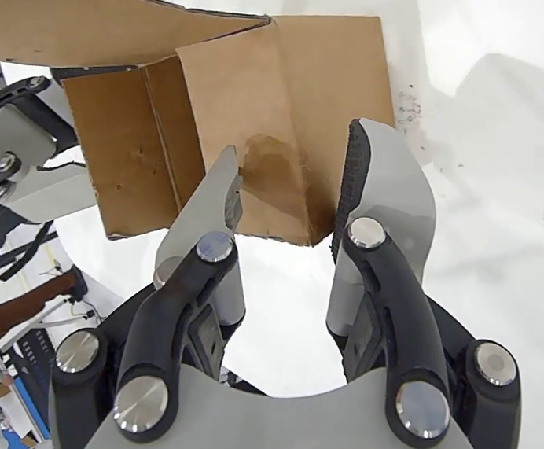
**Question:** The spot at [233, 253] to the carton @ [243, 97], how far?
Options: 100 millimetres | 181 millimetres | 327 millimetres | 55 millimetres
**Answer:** 55 millimetres

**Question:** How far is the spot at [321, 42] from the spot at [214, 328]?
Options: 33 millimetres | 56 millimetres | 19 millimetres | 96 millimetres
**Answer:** 96 millimetres

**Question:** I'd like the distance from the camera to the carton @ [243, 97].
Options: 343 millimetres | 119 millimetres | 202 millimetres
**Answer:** 119 millimetres

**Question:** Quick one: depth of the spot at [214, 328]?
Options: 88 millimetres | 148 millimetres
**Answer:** 88 millimetres

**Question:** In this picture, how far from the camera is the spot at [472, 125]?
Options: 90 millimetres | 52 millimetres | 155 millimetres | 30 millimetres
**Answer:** 155 millimetres

